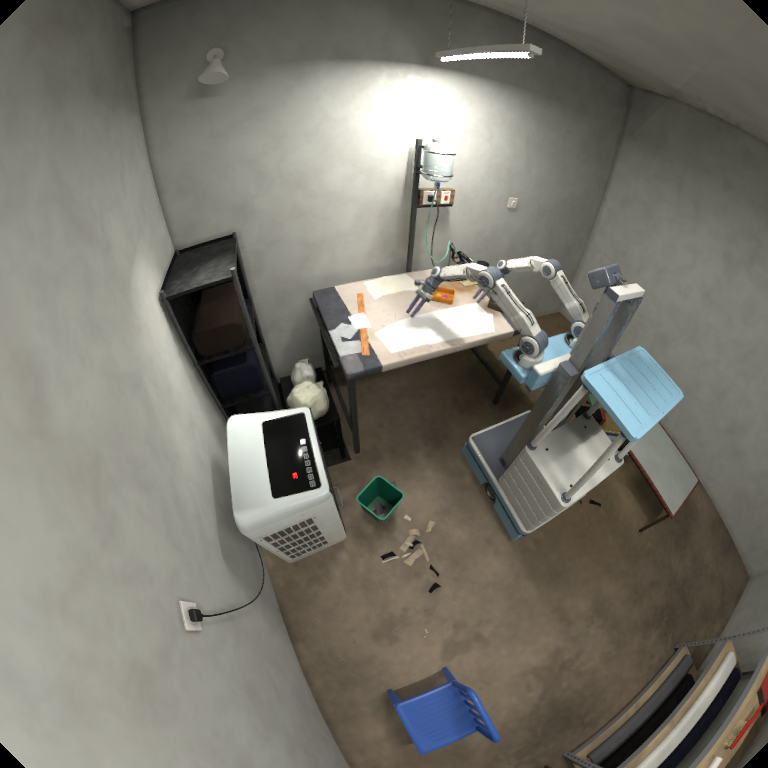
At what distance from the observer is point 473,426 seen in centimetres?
216.0

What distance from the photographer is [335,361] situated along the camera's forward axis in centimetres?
148.7

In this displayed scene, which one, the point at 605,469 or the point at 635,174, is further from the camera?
the point at 635,174

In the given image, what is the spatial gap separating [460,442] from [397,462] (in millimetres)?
456

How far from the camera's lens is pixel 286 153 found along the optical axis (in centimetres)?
121.6

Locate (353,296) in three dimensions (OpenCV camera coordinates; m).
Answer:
(-0.174, -0.500, 1.758)

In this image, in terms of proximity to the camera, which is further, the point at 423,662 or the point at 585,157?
the point at 585,157

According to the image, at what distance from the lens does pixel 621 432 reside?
32.94 inches

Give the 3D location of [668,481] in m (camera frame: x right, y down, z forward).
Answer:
(1.903, 0.652, 1.439)

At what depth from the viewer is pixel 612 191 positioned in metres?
1.957

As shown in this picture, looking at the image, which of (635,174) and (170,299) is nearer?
(170,299)

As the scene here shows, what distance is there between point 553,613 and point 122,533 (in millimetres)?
2028

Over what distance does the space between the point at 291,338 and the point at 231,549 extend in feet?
4.672

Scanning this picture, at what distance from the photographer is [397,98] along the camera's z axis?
3.796ft

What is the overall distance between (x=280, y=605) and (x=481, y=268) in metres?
1.953

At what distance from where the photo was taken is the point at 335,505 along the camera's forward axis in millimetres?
1168

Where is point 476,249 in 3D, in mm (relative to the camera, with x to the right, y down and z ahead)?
(681, -990, 2119)

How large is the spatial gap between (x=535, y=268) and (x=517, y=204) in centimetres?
93.9

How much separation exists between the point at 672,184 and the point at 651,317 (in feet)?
3.931

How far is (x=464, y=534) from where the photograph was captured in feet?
5.465

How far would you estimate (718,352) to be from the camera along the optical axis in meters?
1.477
